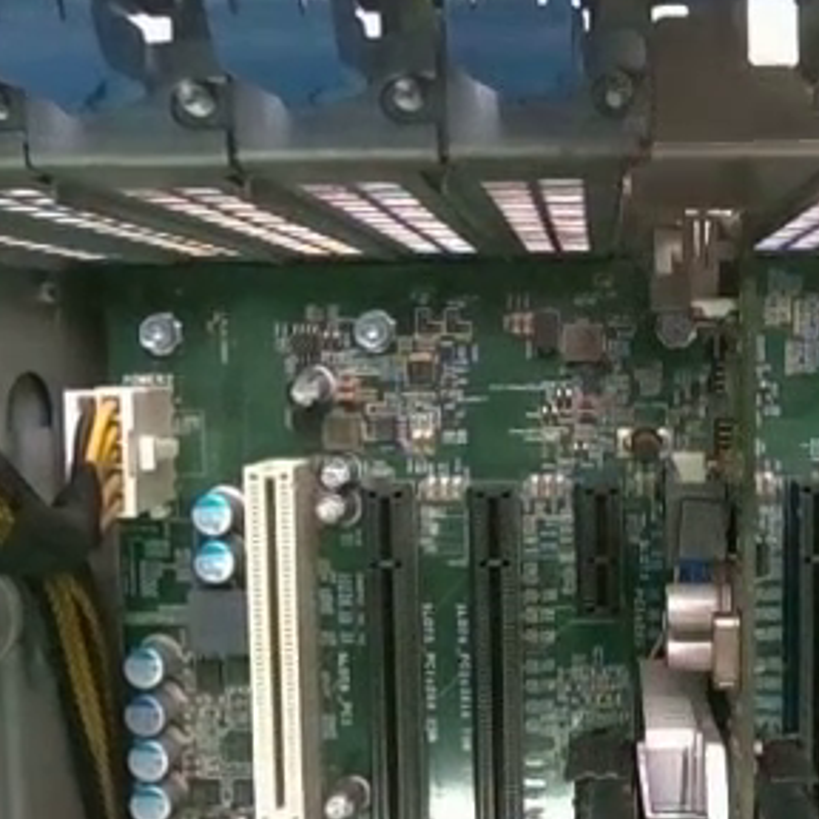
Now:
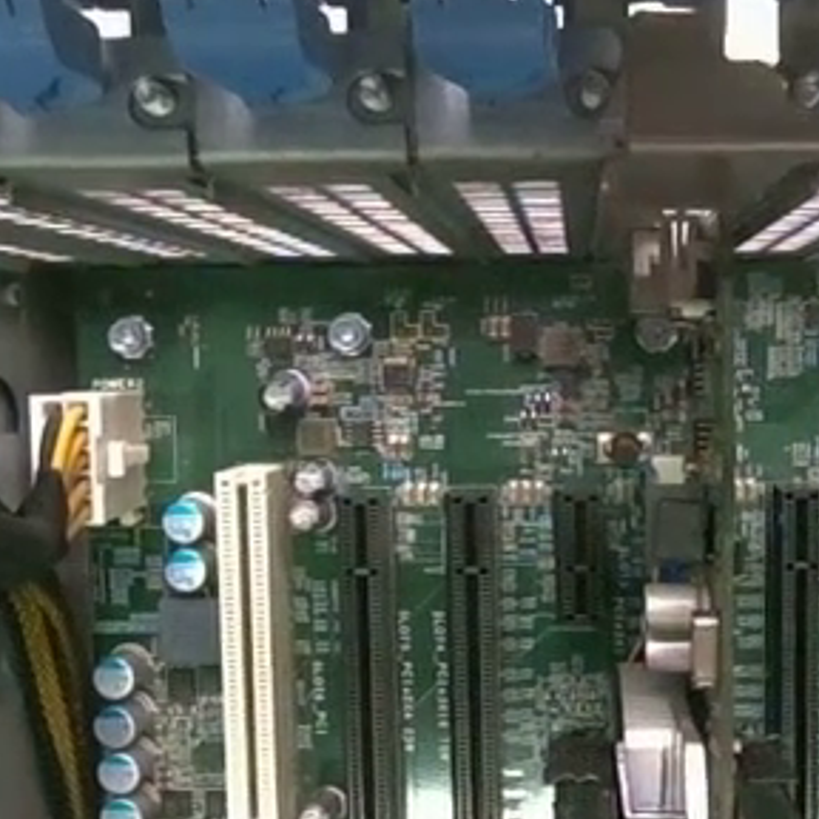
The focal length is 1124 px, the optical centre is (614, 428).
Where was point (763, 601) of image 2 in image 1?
[781, 594]
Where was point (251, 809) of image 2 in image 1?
[278, 796]
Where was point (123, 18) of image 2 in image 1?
[166, 23]
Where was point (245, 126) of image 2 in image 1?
[283, 126]
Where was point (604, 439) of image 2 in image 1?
[624, 434]
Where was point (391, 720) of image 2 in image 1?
[414, 711]
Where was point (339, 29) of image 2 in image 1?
[374, 33]
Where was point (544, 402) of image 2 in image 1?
[565, 397]
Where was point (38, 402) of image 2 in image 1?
[72, 397]
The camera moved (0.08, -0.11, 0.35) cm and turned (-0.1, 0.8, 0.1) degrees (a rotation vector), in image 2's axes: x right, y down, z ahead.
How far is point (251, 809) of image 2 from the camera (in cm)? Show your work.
Same point in image 1: (278, 796)
Lens distortion: small
Corrected for the turn = (278, 796) rotated by (0.1, -0.8, -0.1) degrees = (262, 796)
Disparity in y = 796 - 809 = -13 px
Pixels from centre = 796 - 428 = 368 px
Depth = (focal length * move down - pixels from centre * move ahead) / disparity = (1124 * (-0.11) - 368 * 0.35) / (-13) = (-123.64 - 128.8) / (-13) = -252.44 / (-13) = 19.4 cm
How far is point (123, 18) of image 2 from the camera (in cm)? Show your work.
Same point in image 1: (166, 23)
Lens distortion: small
Corrected for the turn = (166, 23) rotated by (0.1, -0.8, -0.1) degrees = (147, 19)
Disparity in x = 147 - 123 = 24 px
Pixels from centre = 147 - 614 = -467 px
Depth = (focal length * move right - pixels from centre * move ahead) / disparity = (1124 * 0.08 - (-467) * 0.35) / 24 = (89.92 - (-163.45)) / 24 = 253.37 / 24 = 10.6 cm
